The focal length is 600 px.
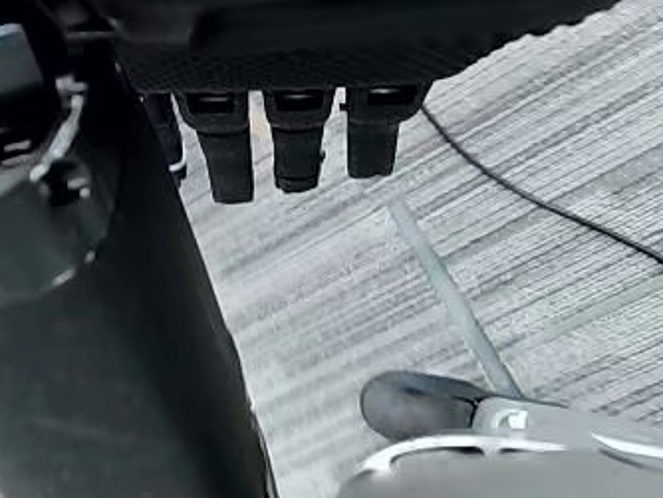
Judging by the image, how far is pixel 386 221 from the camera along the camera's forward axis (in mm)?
621

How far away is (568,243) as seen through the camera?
1.944 feet

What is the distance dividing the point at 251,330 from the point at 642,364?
1.147 feet

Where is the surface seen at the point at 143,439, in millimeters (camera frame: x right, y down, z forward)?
(-21, 21, 65)

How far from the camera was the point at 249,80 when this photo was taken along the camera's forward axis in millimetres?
79

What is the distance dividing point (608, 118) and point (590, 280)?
152 mm

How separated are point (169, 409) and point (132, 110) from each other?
1.30 inches

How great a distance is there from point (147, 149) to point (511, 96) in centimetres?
60.5

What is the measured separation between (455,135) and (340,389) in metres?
0.28

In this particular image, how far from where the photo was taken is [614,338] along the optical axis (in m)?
0.58

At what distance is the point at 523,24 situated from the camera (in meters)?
0.07

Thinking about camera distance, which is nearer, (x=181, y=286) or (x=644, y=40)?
(x=181, y=286)

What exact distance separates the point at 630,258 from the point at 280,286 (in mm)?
316

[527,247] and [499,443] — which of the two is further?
[527,247]

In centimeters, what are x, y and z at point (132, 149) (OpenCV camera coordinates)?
(-2.0, -1.0, 5.9)

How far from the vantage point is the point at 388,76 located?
87 mm

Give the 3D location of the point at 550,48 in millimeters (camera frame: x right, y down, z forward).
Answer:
(208, -195, 620)

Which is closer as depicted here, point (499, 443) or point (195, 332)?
point (195, 332)

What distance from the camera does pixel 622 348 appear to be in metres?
0.58

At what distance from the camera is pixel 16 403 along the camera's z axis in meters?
0.06

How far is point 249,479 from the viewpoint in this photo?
0.08m

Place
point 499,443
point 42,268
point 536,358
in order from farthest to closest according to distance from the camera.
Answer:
point 536,358
point 499,443
point 42,268

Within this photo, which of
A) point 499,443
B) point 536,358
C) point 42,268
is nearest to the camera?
point 42,268
